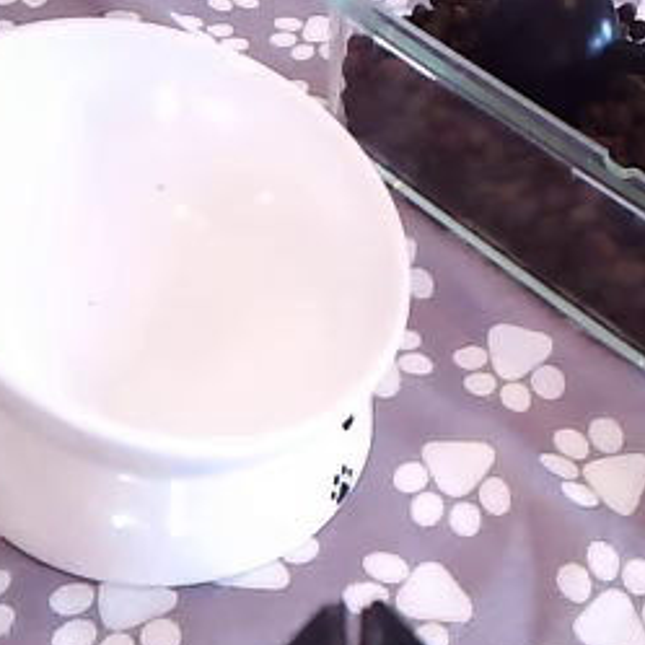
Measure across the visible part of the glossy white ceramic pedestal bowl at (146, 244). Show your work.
Actual span: about 14.9 cm
Opposite edges: (84, 19), (241, 573)
Apparent span = sqrt((241 - 84)^2 + (573 - 19)^2) = 576 px
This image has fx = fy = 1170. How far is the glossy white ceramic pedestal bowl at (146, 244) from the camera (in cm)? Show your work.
Distance from the camera = focal length * actual span / apparent span = 1170 * 14.9 / 576 = 30.3 cm
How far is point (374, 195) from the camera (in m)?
0.317
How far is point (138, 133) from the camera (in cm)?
32.0
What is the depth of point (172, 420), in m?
0.266
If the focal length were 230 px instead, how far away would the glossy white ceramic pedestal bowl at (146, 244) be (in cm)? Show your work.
Distance from the camera = focal length * actual span / apparent span = 230 * 14.9 / 576 = 5.9 cm
